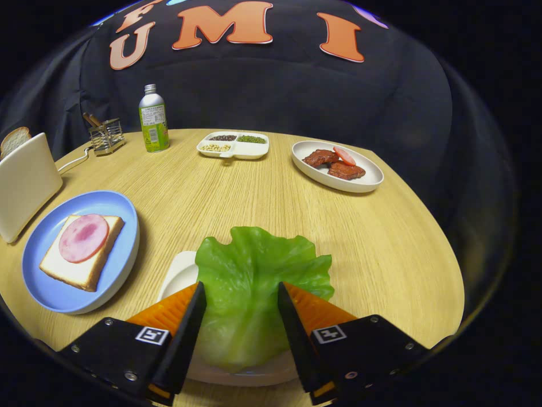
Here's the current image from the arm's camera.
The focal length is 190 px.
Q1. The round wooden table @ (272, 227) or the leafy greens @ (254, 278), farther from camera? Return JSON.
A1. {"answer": "round wooden table"}

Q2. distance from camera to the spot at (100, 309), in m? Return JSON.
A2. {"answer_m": 0.092}

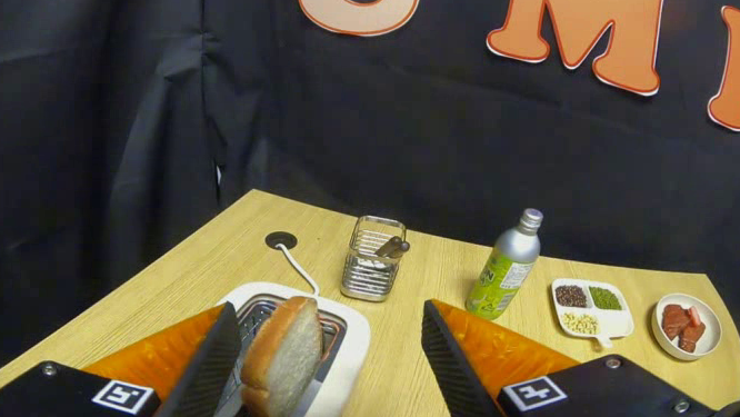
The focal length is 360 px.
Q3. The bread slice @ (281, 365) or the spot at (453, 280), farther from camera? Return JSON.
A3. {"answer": "spot at (453, 280)"}

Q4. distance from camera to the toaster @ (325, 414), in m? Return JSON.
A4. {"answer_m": 0.188}

